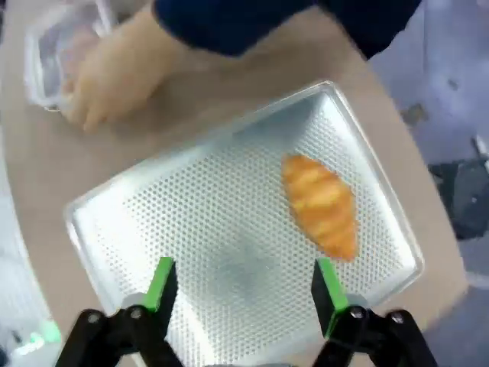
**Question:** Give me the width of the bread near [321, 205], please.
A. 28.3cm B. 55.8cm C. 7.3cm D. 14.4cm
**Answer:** C

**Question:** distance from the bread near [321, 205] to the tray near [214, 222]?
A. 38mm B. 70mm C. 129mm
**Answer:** C

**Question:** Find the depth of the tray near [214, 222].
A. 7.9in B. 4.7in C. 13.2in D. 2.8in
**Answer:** C

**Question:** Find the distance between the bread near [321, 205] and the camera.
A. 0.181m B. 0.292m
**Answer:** B

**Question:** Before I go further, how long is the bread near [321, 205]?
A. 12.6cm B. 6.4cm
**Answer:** A

